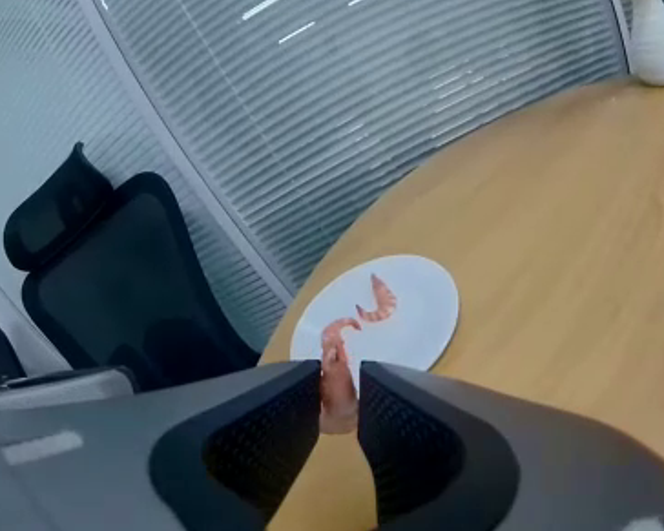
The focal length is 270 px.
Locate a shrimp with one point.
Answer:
[340, 396]

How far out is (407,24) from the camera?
0.38m

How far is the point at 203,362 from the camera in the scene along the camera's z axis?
0.56 m

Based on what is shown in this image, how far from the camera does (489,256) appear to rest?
0.22 m

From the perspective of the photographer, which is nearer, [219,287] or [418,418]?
[418,418]

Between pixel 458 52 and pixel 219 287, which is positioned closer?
pixel 458 52

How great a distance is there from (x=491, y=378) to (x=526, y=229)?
14.5cm

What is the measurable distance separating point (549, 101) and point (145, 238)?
0.85 meters

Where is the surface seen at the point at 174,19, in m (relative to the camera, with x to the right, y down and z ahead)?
(-0.318, -0.469, 0.370)

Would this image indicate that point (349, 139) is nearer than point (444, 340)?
No

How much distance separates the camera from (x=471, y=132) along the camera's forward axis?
48.8 centimetres

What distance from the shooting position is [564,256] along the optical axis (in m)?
0.17

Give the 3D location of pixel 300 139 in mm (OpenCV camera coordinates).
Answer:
(-66, -251, 513)

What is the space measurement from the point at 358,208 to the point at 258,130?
270mm

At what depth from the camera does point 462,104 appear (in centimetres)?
46.1

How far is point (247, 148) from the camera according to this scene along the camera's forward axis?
52.4 centimetres

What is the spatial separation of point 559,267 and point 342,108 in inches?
18.08

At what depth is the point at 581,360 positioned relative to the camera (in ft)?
0.40
